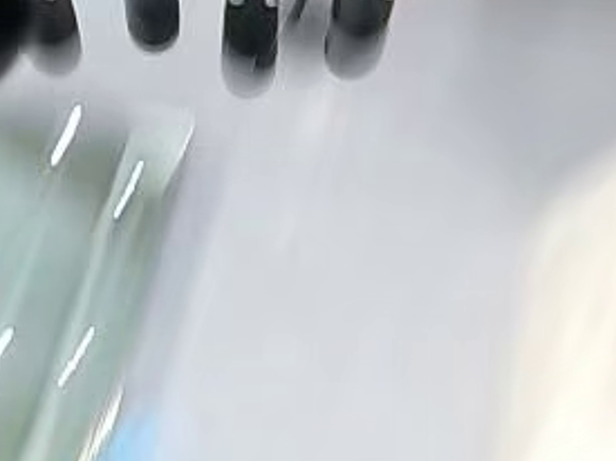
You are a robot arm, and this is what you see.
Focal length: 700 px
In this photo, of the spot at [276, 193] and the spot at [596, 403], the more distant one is the spot at [276, 193].
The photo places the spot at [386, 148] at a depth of 0.641 m.
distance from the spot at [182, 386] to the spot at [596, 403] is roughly 0.329 m
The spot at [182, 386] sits 0.606 m from the camera.
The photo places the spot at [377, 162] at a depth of 0.638 m.
